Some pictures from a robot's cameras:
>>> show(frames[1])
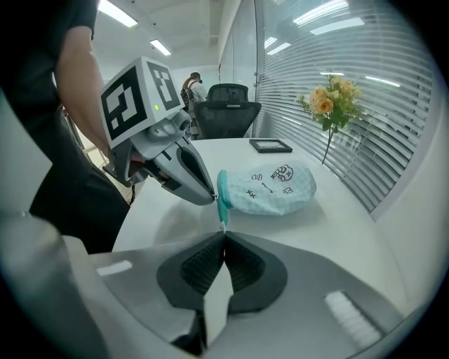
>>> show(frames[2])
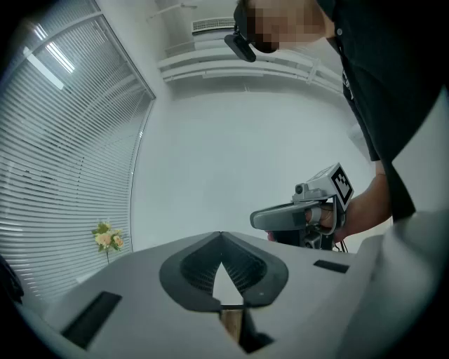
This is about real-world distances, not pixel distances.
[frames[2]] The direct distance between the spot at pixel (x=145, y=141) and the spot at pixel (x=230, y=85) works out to 56 inches.
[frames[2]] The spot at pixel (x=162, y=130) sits 45 inches from the camera.
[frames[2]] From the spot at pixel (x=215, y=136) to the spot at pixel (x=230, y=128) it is 8 inches.
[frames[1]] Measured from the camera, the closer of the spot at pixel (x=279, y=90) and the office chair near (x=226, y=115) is the spot at pixel (x=279, y=90).
